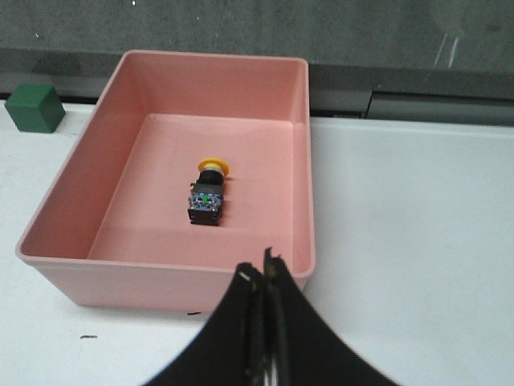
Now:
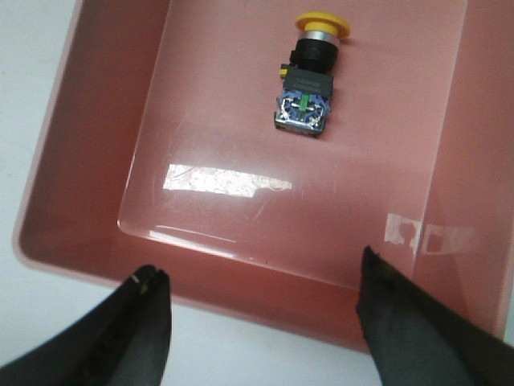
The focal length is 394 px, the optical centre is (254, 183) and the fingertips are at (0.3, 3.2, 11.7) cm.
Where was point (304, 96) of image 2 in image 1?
[205, 195]
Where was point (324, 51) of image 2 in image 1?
[215, 175]
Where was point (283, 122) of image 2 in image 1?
[193, 209]
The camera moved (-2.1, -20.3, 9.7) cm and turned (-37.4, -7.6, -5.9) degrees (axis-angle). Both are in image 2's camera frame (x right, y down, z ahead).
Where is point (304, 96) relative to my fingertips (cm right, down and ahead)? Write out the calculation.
Same point in image 1: (205, 195)
Lens distortion: small
Corrected for the turn = (205, 195) rotated by (37.4, 7.6, 5.9) degrees = (269, -102)
Parallax in y = -102 - 96 = -198 px
Pixels from centre = -102 - 183 = -285 px
Depth = (focal length * move down - pixels from centre * move ahead) / parallax = (394 * (-20.3) - (-285) * 9.7) / (-198) = (-7998.2 - (-2764.5)) / (-198) = -5233.7 / (-198) = 26.4 cm
Right of the camera = (x - centre x) * depth / focal length = (304 - 254) * 26.4 / 394 = 3.4 cm
Down from the camera = (y - centre y) * depth / focal length = (96 - 183) * 26.4 / 394 = -5.8 cm
From the fingertips = (right, down, depth) - fingertips = (3.4, -5.8, 26.4) - (0.3, 3.2, 11.7) = (3.1, -9.0, 14.7) cm
Would the fingertips close on that exact spot? no
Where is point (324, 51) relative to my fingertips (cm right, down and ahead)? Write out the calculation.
Same point in image 1: (215, 175)
Lens distortion: small
Corrected for the turn = (215, 175) rotated by (37.4, 7.6, 5.9) degrees = (284, -133)
Parallax in y = -133 - 51 = -184 px
Pixels from centre = -133 - 183 = -316 px
Depth = (focal length * move down - pixels from centre * move ahead) / parallax = (394 * (-20.3) - (-316) * 9.7) / (-184) = (-7998.2 - (-3065.2)) / (-184) = -4933 / (-184) = 26.8 cm
Right of the camera = (x - centre x) * depth / focal length = (324 - 254) * 26.8 / 394 = 4.8 cm
Down from the camera = (y - centre y) * depth / focal length = (51 - 183) * 26.8 / 394 = -9.0 cm
From the fingertips = (right, down, depth) - fingertips = (4.8, -9.0, 26.8) - (0.3, 3.2, 11.7) = (4.5, -12.2, 15.1) cm
Would the fingertips close on that exact spot? no
